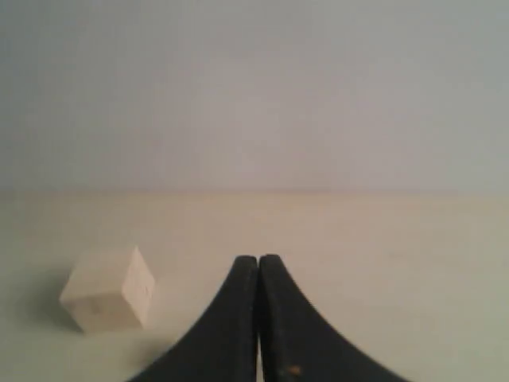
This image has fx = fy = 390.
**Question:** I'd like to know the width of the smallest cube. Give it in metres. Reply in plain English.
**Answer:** The real width of the smallest cube is roughly 0.120 m.

